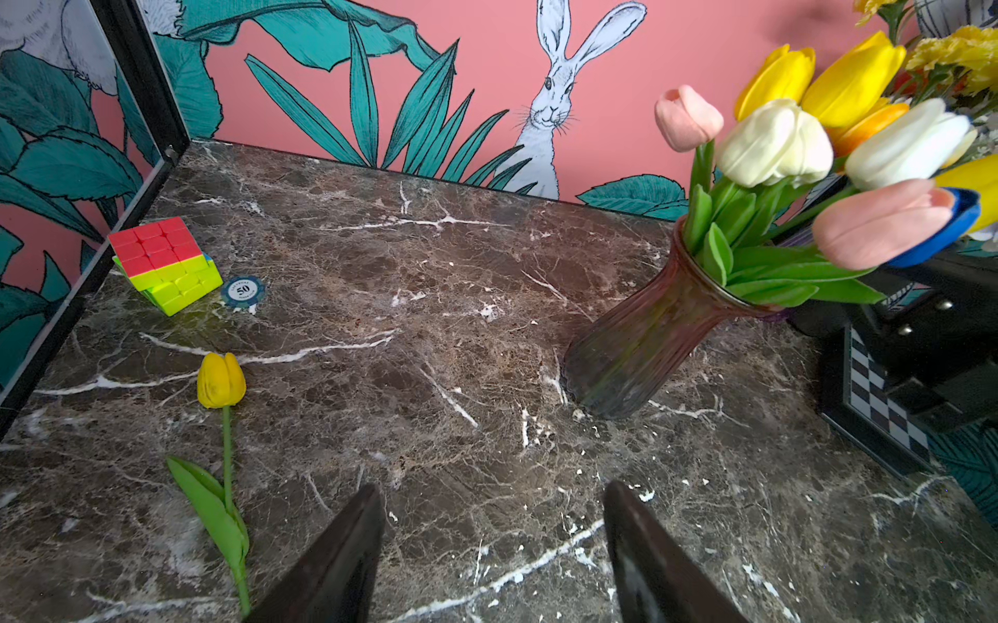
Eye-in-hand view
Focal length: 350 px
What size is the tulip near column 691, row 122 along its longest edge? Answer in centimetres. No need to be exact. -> 4 centimetres.
